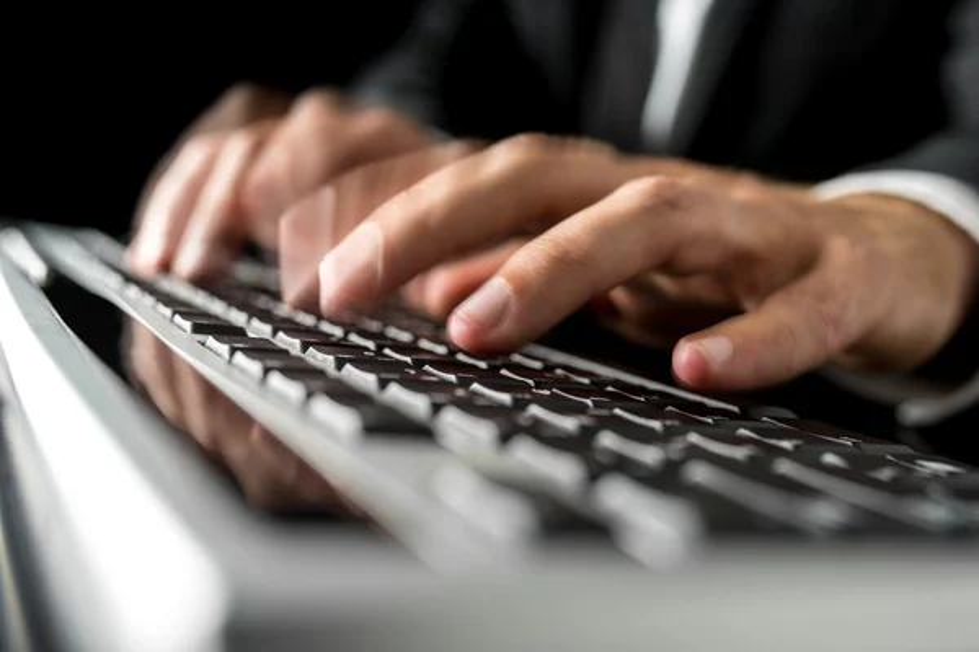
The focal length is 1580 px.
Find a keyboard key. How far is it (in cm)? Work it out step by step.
Location: (359, 418)
Opposite edges: (307, 406), (428, 431)
Apparent span = sqrt((428 - 307)^2 + (431 - 406)^2) = 124 px
True span ≈ 2.0 cm
Distance = focal length * true span / apparent span = 1580 * 2.0 / 124 = 25.5 cm
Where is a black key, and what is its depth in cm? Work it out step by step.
Location: (870, 493)
Opposite edges: (774, 462), (956, 524)
Apparent span = sqrt((956 - 774)^2 + (524 - 462)^2) = 192 px
True span ≈ 3.2 cm
Distance = focal length * true span / apparent span = 1580 * 3.2 / 192 = 26.3 cm
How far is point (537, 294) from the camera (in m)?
0.381
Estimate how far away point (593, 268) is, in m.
0.392
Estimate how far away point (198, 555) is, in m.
0.215
